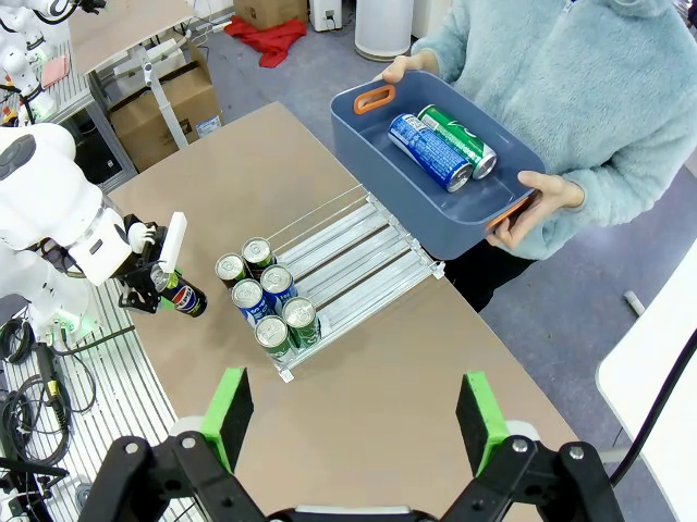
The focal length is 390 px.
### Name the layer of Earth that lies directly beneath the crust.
The mantle

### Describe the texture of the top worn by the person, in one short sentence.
It looks soft and fluffy, like fleece.

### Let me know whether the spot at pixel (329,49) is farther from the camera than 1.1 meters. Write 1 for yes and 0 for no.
1

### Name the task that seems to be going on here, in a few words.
Sorting drink cans onto a rack

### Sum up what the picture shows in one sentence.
A white robot arm grips a dark can beside a rack of drink cans on a brown table, while a person in a fluffy light blue top holds a blue bin with two more cans.

